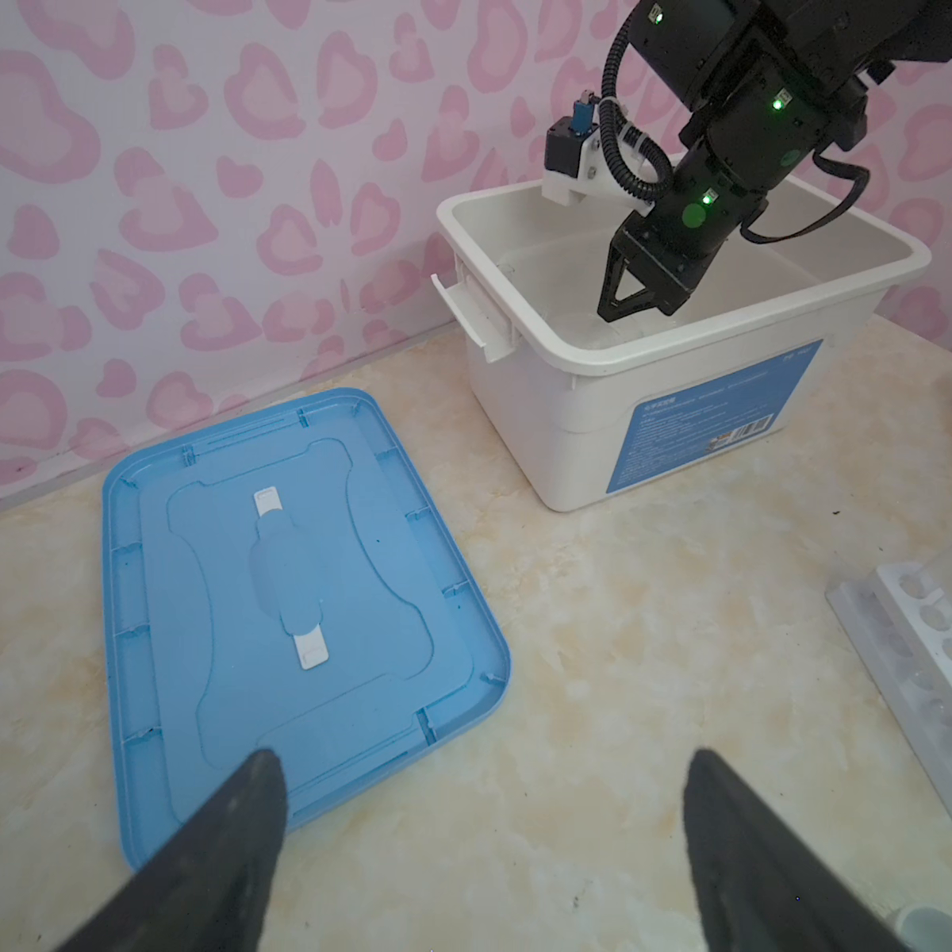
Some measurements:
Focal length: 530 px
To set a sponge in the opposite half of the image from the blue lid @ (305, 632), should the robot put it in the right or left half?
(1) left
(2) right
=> 2
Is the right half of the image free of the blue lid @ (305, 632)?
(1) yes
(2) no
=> 1
